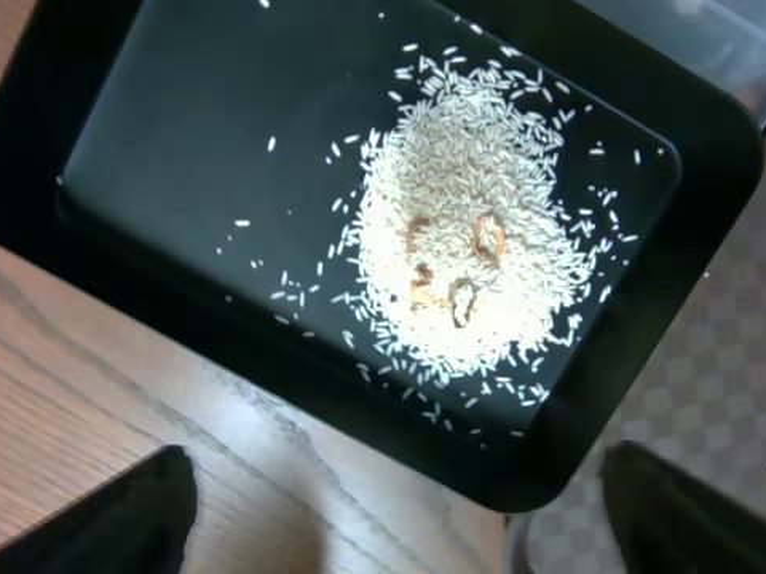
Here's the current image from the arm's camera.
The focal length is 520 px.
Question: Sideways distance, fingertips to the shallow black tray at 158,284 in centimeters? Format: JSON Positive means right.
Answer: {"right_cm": -10.9}

